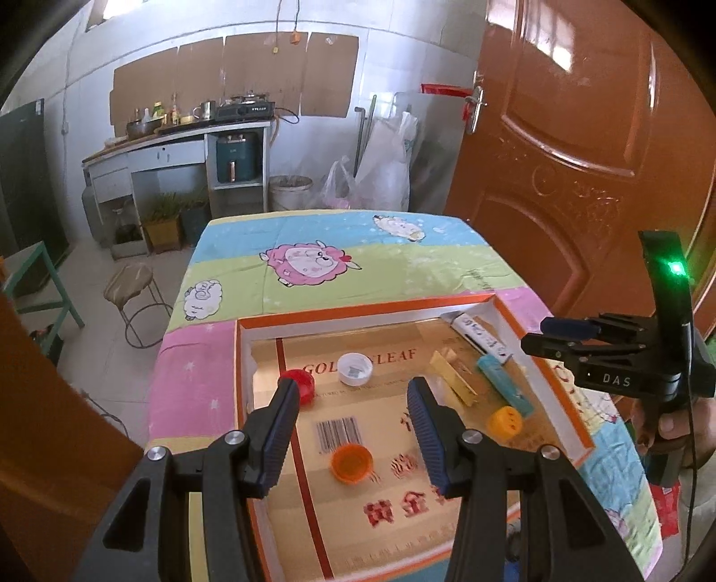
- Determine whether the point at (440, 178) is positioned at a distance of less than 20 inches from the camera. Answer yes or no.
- No.
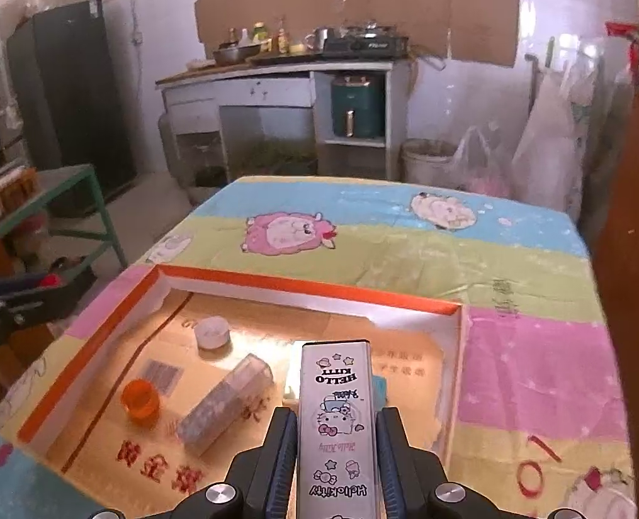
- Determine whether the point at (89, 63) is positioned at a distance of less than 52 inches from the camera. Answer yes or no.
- No.
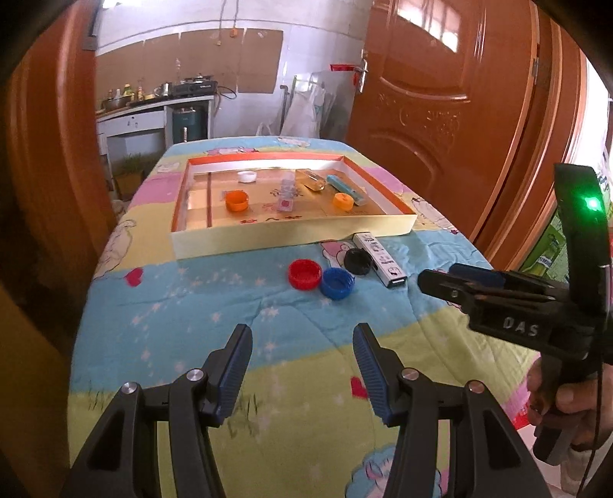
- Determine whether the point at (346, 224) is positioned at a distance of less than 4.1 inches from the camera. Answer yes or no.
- No.
